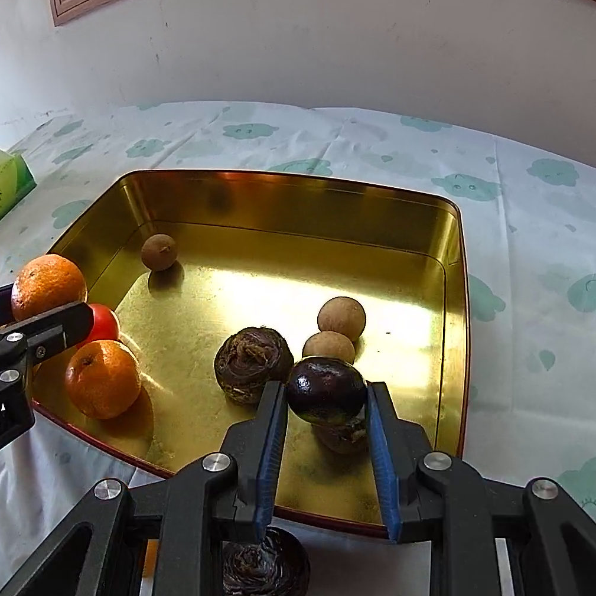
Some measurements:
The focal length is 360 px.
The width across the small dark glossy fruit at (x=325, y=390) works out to 2.6 centimetres.
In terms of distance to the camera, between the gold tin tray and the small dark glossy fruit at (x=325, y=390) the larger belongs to the gold tin tray.
